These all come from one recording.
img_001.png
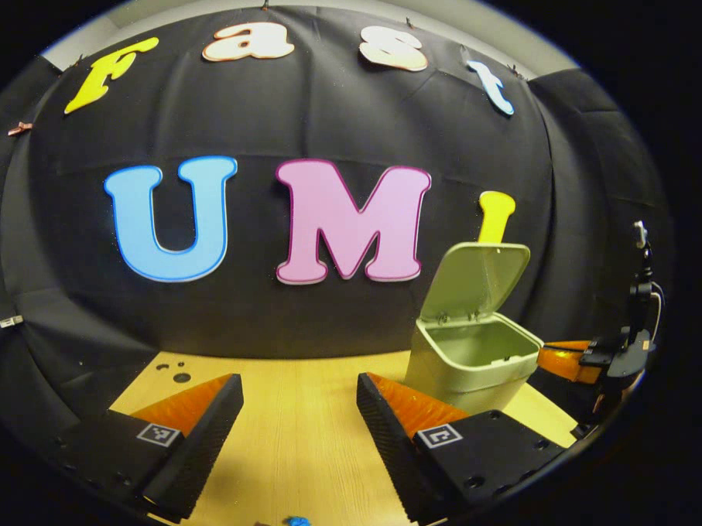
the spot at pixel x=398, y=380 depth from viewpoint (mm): 602
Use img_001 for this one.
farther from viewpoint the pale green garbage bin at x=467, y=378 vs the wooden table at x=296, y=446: wooden table
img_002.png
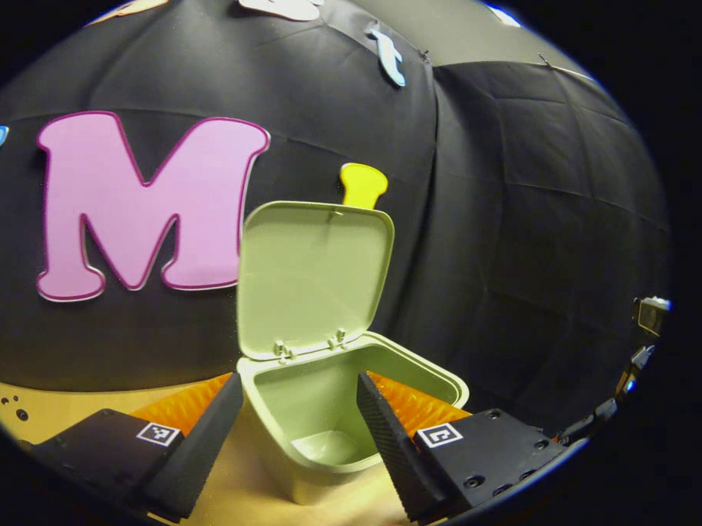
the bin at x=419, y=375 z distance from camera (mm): 276
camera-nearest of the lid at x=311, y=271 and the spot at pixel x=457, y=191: lid at x=311, y=271
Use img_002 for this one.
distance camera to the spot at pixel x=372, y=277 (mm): 322
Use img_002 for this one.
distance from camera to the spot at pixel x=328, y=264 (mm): 272
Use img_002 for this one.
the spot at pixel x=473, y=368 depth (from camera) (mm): 750
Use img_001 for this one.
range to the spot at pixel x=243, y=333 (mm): 576
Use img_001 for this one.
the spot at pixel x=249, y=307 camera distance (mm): 546
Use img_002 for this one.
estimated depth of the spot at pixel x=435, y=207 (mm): 823
